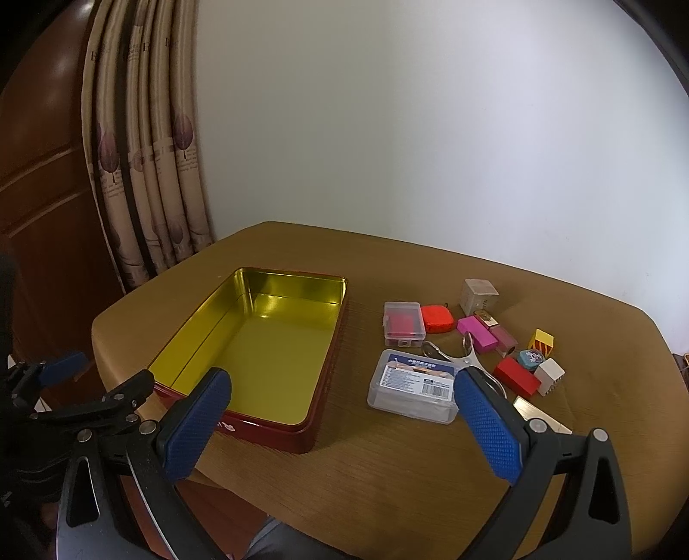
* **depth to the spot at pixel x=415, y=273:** 46.2 cm
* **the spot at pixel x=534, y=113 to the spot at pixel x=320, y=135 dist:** 50.8 cm
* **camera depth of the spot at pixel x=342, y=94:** 50.5 cm
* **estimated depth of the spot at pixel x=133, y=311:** 36.2 cm
